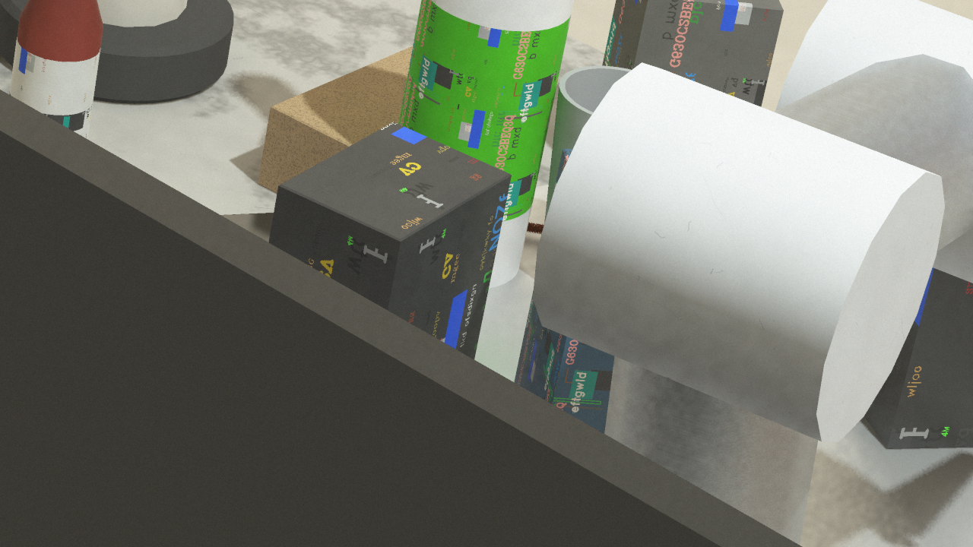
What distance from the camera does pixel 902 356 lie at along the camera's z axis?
200.0 cm

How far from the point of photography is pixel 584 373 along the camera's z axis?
5.902 feet

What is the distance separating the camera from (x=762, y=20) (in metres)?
2.159

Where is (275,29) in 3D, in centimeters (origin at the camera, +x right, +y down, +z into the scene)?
(-12.1, -14.1, 232.1)

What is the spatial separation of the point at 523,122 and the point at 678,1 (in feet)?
0.485

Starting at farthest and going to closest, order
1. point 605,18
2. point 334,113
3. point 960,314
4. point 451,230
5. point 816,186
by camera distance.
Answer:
1. point 605,18
2. point 334,113
3. point 960,314
4. point 451,230
5. point 816,186

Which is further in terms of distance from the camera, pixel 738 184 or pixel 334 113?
pixel 334 113

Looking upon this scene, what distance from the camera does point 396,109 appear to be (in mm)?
2151

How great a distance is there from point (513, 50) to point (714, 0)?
17.4 centimetres

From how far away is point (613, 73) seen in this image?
209.0cm

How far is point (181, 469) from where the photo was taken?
4.136 ft

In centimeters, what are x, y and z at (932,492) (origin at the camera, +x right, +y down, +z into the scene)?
(22.0, 10.8, 198.8)

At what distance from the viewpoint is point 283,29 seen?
232.3 cm

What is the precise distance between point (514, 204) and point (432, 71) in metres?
0.086

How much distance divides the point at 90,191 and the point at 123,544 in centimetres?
11.8

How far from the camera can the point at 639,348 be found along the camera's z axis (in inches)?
54.30

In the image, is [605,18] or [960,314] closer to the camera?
[960,314]

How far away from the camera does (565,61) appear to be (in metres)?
2.352

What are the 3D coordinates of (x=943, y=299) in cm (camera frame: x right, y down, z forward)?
(22.4, 1.3, 197.9)

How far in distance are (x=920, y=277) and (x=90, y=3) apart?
76.6cm

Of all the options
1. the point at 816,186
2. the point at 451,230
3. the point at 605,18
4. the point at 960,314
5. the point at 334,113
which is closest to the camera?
the point at 816,186

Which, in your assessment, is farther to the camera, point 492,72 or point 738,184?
point 492,72

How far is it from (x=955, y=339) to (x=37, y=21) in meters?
0.495
